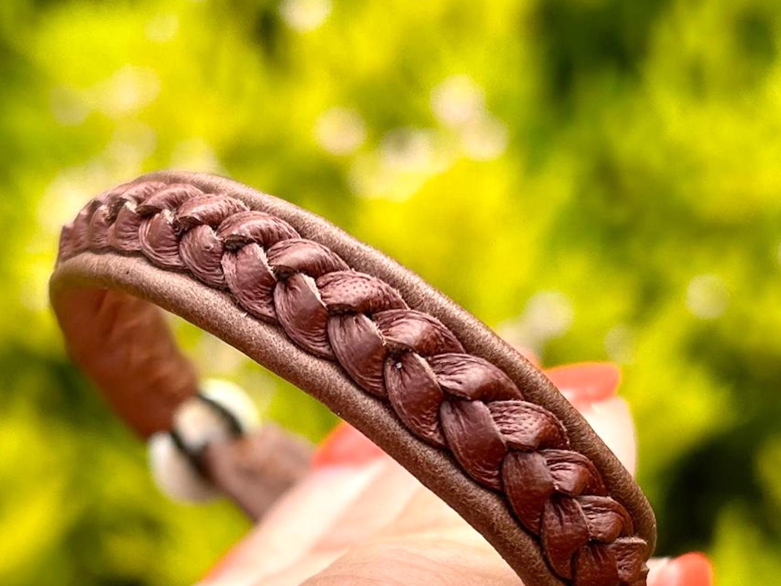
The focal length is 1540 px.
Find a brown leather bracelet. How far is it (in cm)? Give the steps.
Pixel: (358, 376)
Edges: (79, 213), (647, 553)
Span in pixels = sqrt((647 - 79)^2 + (553 - 213)^2) = 662 px
True span: about 5.6 cm
Distance = focal length * true span / span in pixels = 1540 * 5.6 / 662 = 13.0 cm
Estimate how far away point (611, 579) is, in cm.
13.1
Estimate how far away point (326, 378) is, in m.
0.127
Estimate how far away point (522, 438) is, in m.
0.127
